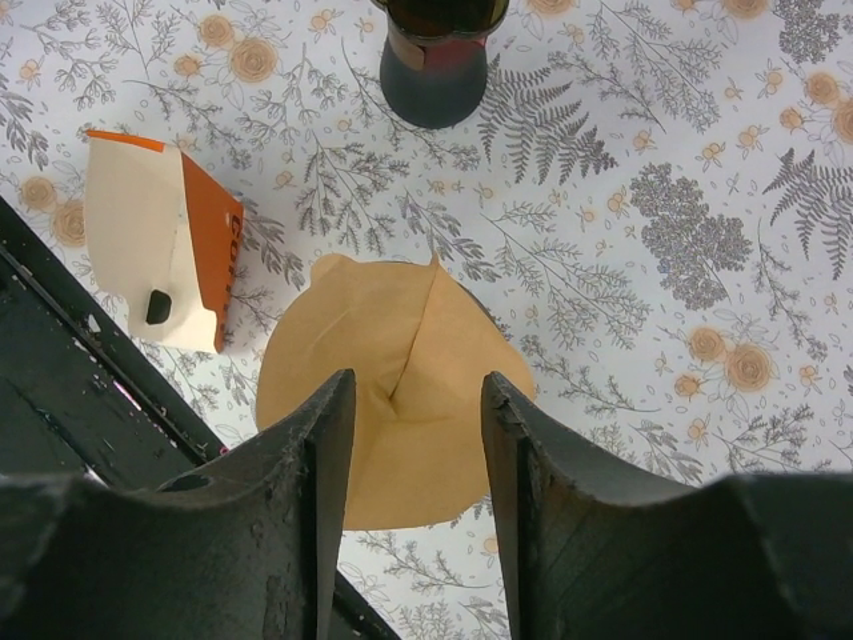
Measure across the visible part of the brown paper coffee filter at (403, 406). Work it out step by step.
Physical size ≈ 10.5 cm
Endpoints: (305, 292), (480, 496)
Size in the image = √((480 − 305)² + (496 − 292)²) = 269 px
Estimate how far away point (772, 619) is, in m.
0.03
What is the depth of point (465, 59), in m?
0.36
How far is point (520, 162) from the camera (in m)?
0.44
